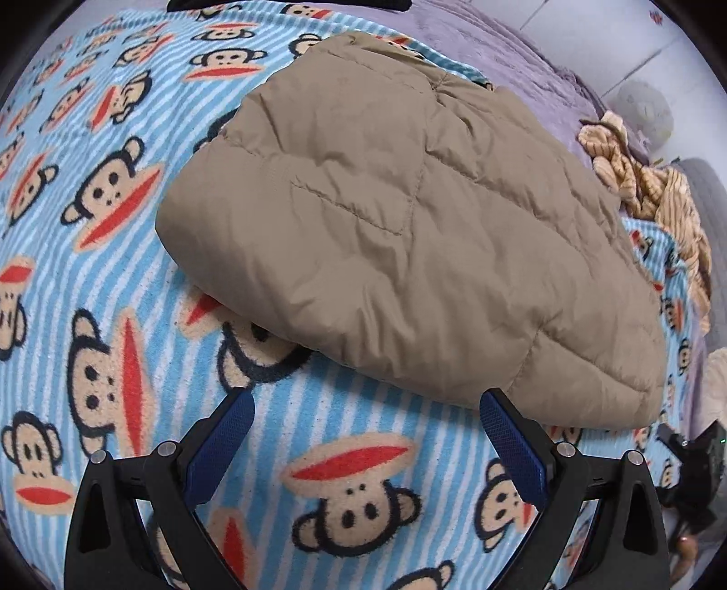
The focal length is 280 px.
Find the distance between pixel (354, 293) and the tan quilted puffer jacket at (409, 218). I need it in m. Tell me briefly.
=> The distance is about 0.046 metres.
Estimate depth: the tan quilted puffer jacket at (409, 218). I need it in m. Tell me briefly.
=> Maybe 0.125 metres.
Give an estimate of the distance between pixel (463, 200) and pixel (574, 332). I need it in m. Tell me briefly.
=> Best guess: 0.096 metres.
